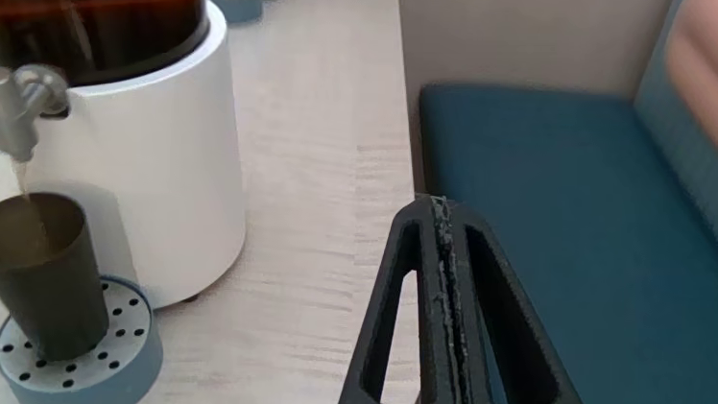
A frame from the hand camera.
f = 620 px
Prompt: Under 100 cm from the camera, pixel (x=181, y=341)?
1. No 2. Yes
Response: 2.

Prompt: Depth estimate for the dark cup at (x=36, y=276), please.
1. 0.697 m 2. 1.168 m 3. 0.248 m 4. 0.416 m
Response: 4.

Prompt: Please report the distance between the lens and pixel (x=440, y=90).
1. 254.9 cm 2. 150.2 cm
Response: 2.

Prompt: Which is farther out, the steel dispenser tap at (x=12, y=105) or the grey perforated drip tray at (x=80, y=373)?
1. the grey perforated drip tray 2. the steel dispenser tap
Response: 1.

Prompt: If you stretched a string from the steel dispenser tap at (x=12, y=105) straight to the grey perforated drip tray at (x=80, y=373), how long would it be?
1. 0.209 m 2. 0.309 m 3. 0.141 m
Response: 1.

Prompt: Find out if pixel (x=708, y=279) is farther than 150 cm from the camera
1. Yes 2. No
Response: 2.

